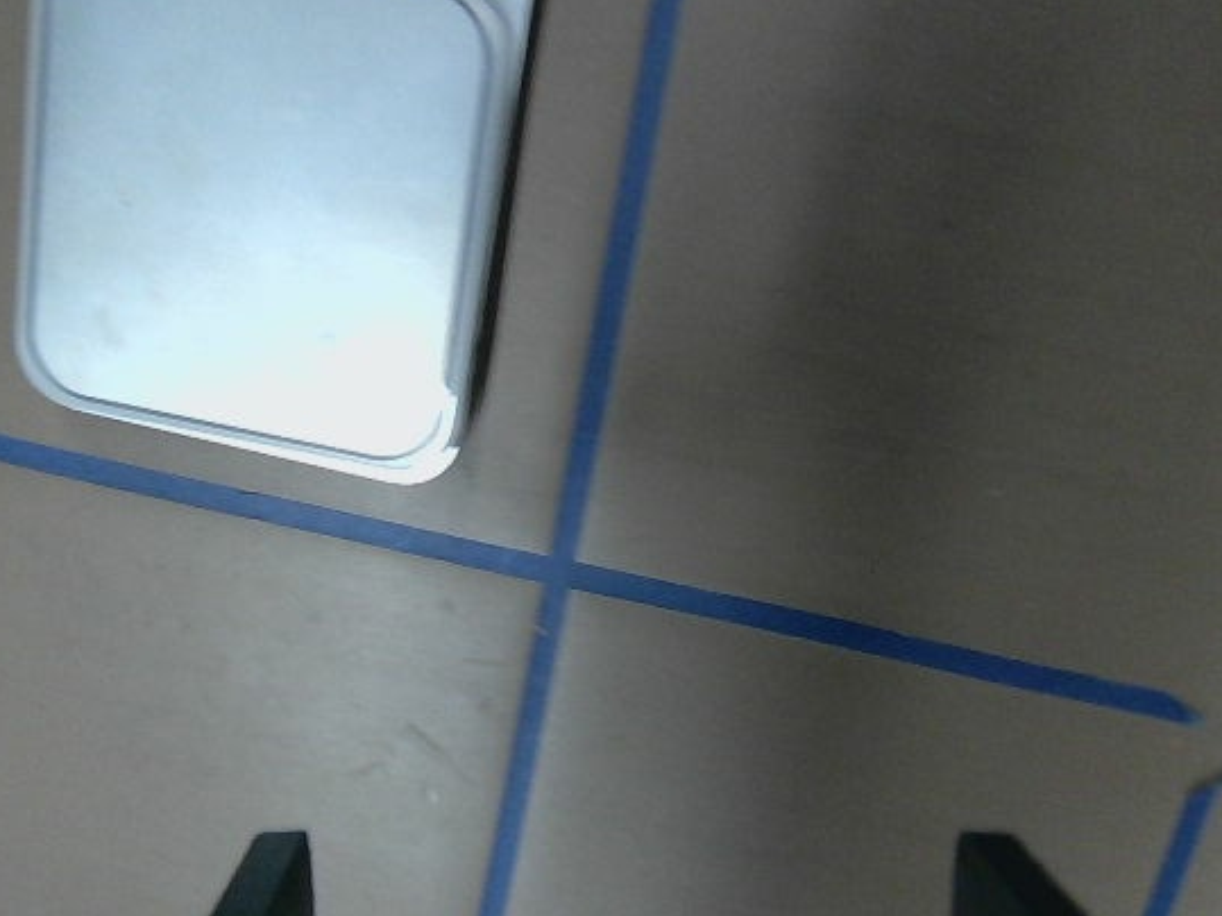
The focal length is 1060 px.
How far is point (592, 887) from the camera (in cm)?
41.5
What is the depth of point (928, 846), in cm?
40.4
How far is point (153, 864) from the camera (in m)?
0.424
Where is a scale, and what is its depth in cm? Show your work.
Pixel: (257, 214)
Endpoints: (24, 208), (501, 231)
Size in pixels = sqrt((501 - 24)^2 + (231 - 208)^2) = 478 px
Real size ≈ 16.2 cm
Distance from the camera = focal length * real size / size in pixels = 1060 * 16.2 / 478 = 35.9 cm
